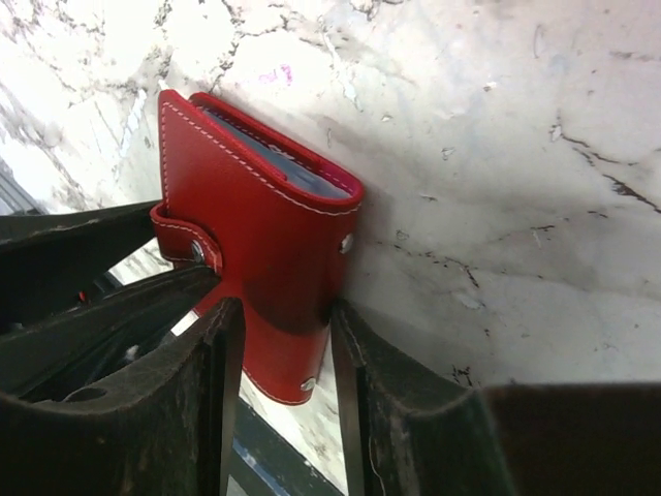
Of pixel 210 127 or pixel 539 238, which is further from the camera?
pixel 210 127

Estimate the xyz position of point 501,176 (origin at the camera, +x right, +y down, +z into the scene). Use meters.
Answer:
(0.035, -0.015, 0.093)

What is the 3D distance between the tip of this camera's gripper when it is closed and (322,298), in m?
0.016

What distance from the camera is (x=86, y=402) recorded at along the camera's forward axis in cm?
6.3

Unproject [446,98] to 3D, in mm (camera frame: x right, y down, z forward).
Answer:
(24, -31, 94)

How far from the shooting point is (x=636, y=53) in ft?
0.231

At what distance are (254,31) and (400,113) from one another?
0.051 m

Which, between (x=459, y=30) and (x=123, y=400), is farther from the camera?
(x=459, y=30)

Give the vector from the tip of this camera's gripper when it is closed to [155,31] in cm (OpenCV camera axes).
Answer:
(-4.8, -9.7, 0.7)

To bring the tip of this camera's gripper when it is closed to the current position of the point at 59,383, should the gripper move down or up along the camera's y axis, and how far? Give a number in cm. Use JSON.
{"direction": "down", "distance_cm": 2.0}

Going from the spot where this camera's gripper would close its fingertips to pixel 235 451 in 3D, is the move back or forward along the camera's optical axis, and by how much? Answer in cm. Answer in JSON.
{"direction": "forward", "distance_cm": 15.8}

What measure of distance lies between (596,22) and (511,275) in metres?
0.051

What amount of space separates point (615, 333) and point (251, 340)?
0.384ft

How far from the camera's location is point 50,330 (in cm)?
12.1

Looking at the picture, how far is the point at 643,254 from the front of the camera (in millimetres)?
82

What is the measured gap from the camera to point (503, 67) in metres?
0.084

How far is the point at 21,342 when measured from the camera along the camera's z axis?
115 millimetres

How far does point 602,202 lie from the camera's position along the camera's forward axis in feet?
0.271

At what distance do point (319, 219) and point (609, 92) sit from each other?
0.067 m

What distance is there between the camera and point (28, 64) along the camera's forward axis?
0.268 metres

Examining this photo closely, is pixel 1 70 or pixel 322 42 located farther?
pixel 1 70

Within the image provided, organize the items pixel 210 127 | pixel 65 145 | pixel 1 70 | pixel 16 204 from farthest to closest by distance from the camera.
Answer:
pixel 16 204, pixel 1 70, pixel 65 145, pixel 210 127

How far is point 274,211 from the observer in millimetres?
125

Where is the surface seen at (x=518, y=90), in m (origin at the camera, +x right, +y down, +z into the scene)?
(0.034, -0.029, 0.084)

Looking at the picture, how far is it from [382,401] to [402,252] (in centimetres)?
6.0

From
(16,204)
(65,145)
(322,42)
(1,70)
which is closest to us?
(322,42)
